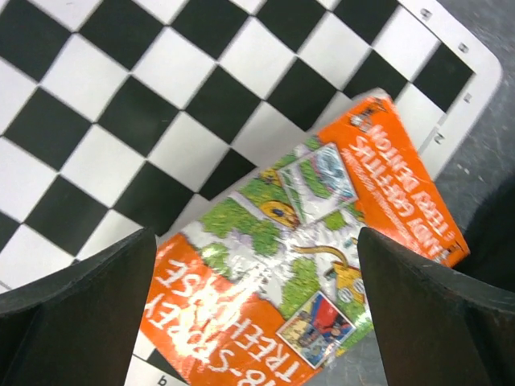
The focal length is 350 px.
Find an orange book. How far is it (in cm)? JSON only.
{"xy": [302, 266], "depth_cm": 21.2}
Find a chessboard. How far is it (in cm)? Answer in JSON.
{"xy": [76, 121], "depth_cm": 20.5}
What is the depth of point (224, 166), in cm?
22.3
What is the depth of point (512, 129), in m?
0.261
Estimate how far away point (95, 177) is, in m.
0.209
